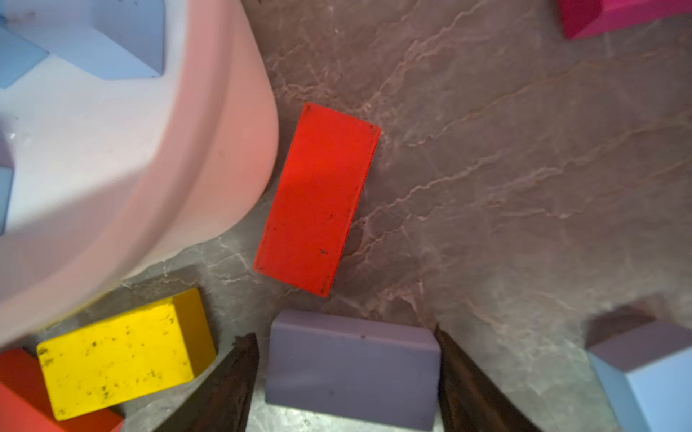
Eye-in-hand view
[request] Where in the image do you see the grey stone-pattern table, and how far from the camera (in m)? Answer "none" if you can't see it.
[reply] column 524, row 168, 0.095 m
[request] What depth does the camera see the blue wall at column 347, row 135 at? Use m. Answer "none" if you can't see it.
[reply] none
